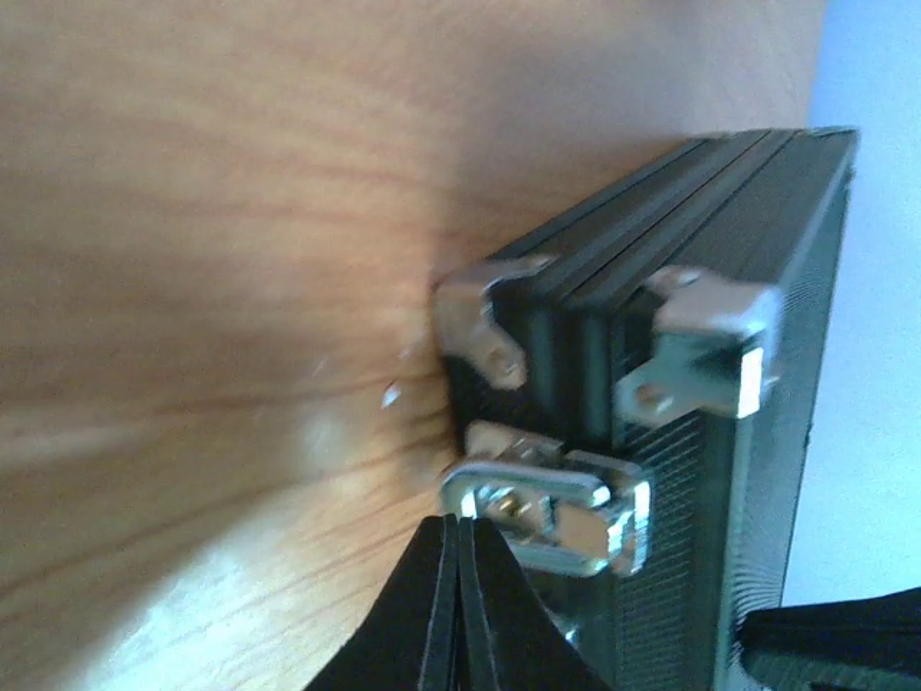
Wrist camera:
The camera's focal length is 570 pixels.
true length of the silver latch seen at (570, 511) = 1.6 inches
